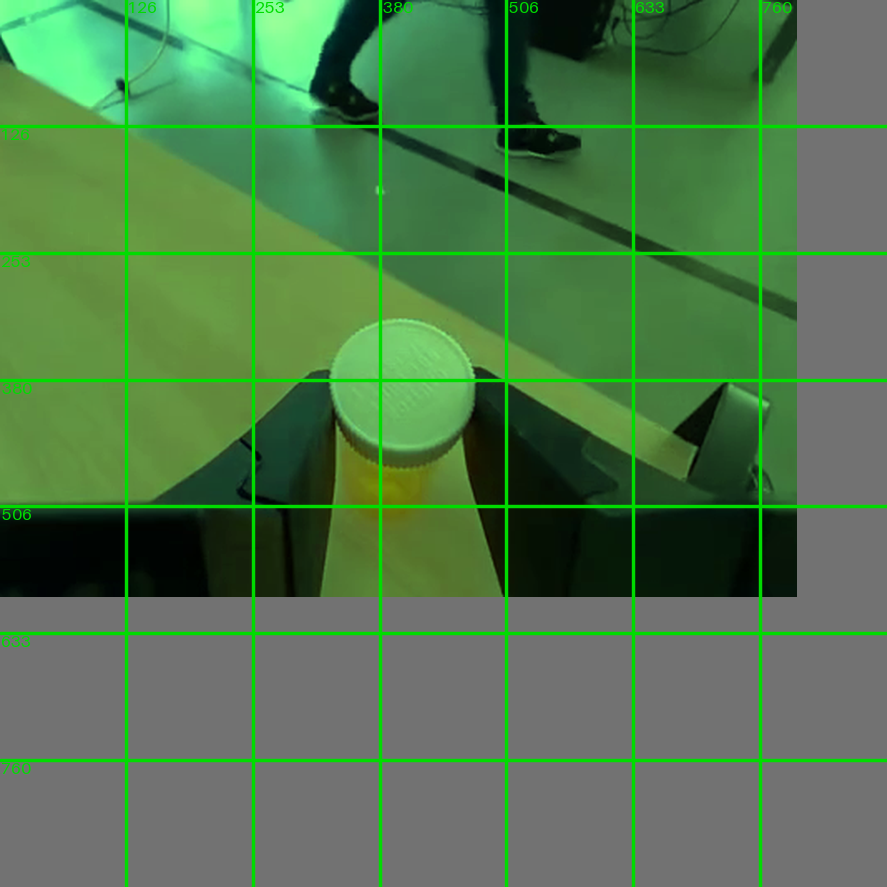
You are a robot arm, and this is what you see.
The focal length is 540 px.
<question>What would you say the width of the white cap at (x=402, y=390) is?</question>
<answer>0.025 metres</answer>
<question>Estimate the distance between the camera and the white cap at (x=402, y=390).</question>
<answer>0.093 metres</answer>
